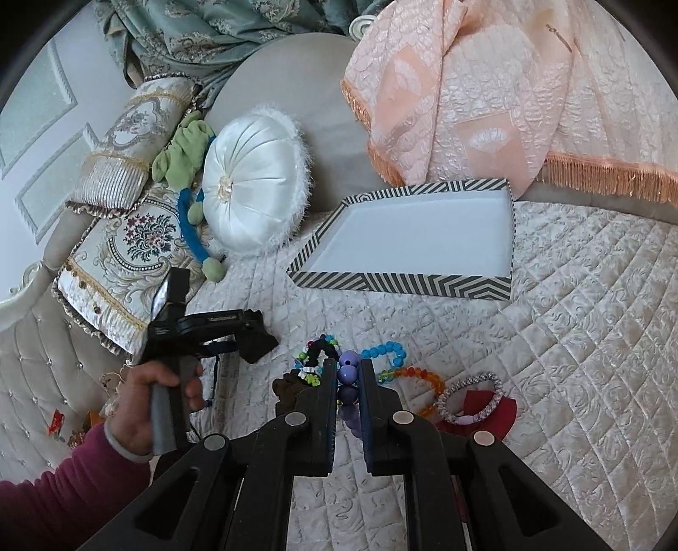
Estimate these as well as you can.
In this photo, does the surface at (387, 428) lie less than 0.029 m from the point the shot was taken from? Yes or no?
no
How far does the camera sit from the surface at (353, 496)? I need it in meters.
Roughly 0.179 m.
